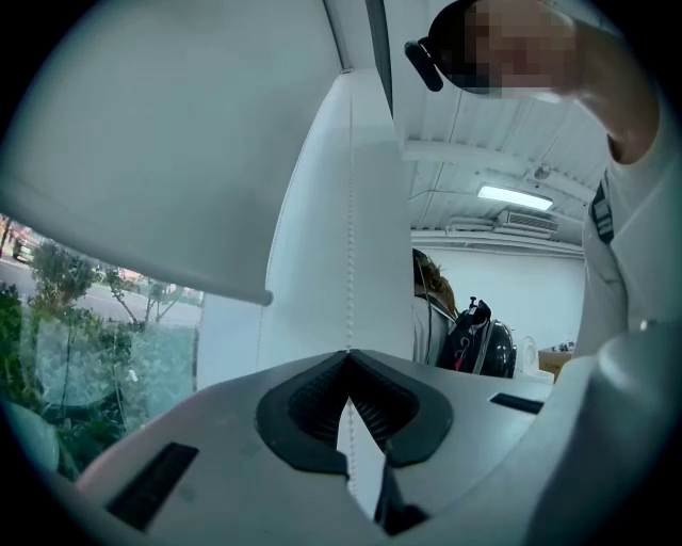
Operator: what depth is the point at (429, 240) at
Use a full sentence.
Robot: The distance from the camera to the point at (429, 240) is 2.43 m.
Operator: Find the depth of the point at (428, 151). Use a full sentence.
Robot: The camera is separated from the point at (428, 151) by 1.26 m.
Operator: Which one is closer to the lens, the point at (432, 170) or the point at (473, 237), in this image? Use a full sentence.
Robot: Looking at the point at (432, 170) and the point at (473, 237), what sits nearer the lens is the point at (432, 170).
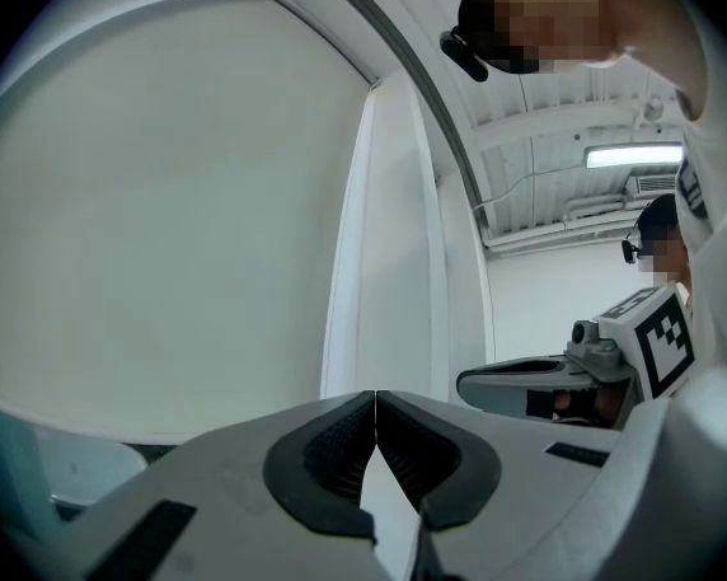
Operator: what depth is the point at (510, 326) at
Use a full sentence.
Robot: The distance from the camera to the point at (510, 326) is 2.02 m.
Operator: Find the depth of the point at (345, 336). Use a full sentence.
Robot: The camera is separated from the point at (345, 336) by 0.36 m.
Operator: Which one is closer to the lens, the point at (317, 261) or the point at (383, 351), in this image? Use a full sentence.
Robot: Looking at the point at (317, 261) and the point at (383, 351), what sits nearer the lens is the point at (383, 351).
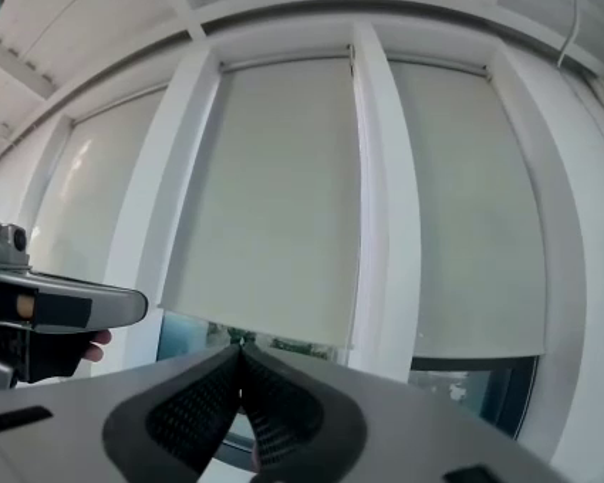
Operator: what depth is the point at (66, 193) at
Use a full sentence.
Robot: The distance from the camera to the point at (66, 193) is 1.04 m.
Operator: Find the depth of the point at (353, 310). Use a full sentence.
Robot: The camera is separated from the point at (353, 310) by 0.75 m.
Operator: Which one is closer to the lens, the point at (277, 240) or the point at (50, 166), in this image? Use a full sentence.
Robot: Looking at the point at (277, 240) and the point at (50, 166), what sits nearer the lens is the point at (277, 240).
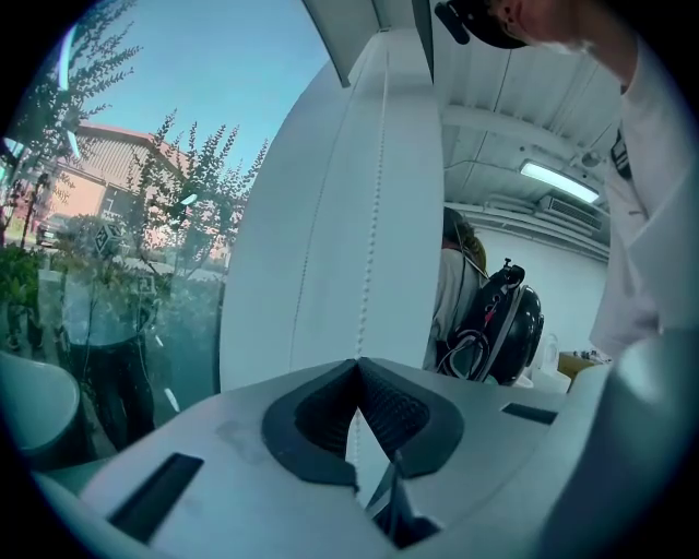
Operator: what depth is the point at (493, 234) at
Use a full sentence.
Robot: The distance from the camera to the point at (493, 234) is 2.23 m.
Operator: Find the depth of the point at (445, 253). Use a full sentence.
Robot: The camera is separated from the point at (445, 253) by 0.53 m.
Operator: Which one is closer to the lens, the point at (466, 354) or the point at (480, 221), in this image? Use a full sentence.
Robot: Looking at the point at (466, 354) and the point at (480, 221), what sits nearer the lens is the point at (466, 354).
